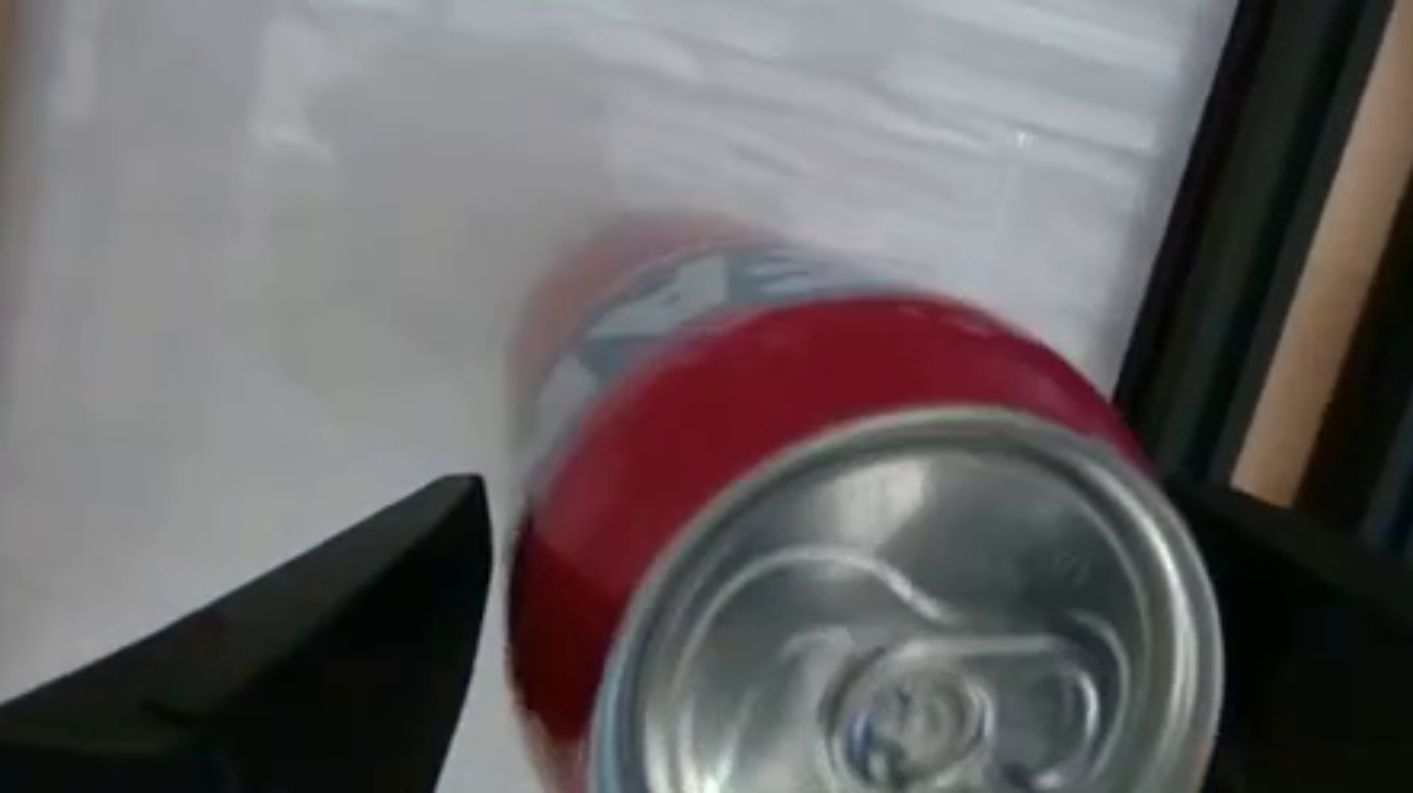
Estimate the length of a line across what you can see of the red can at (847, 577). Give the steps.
Real span ~ 6.0 cm
Edges: (509, 577), (1203, 577)
Apparent span = 1203 - 509 = 694 px
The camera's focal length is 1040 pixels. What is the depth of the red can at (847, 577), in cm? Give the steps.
Depth = focal length * real span / apparent span = 1040 * 6.0 / 694 = 9.0 cm
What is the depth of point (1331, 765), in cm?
8.1
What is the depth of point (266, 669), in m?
0.065
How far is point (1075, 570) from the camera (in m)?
0.085
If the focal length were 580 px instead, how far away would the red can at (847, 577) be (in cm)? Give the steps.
Depth = focal length * real span / apparent span = 580 * 6.0 / 694 = 5.0 cm
